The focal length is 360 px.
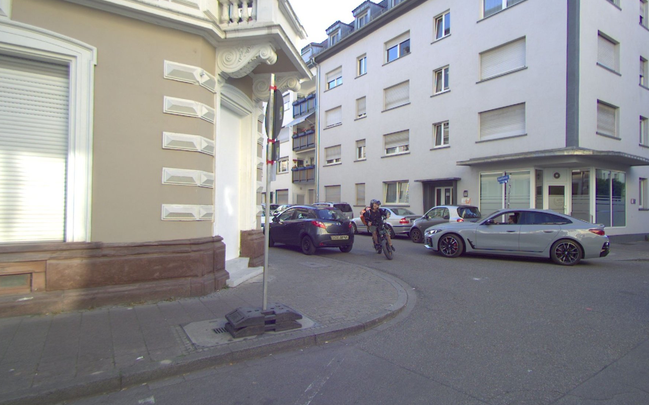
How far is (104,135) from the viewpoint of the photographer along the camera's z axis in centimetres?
523

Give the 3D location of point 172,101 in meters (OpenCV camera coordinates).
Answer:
(-2.36, -1.52, 5.64)

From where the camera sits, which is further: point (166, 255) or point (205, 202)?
point (205, 202)

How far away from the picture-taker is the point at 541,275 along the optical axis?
7.80 m

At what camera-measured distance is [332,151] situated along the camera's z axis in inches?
1061

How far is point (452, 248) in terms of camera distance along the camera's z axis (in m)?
10.7

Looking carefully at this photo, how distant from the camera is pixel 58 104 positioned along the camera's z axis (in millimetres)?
5143

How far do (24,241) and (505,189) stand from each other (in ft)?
45.4

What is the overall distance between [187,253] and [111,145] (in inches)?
73.8

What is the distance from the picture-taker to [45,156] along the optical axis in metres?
5.06

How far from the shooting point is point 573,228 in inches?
375

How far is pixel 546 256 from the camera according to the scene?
1044 cm

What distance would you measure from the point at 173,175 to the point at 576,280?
7776mm

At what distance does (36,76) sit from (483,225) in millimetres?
10268

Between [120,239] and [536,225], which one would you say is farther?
[536,225]

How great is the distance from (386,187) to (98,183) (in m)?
18.9

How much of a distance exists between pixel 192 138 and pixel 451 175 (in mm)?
14397

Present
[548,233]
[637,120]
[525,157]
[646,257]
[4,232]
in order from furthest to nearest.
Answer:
[637,120] > [525,157] > [646,257] > [548,233] > [4,232]

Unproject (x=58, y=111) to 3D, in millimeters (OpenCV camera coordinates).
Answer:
(-3778, -1238, 5144)

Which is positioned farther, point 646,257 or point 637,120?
point 637,120

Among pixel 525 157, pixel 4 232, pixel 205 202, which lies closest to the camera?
pixel 4 232

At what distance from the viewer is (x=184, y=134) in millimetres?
5807

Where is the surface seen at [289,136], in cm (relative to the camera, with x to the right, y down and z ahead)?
(-311, -562, 3208)
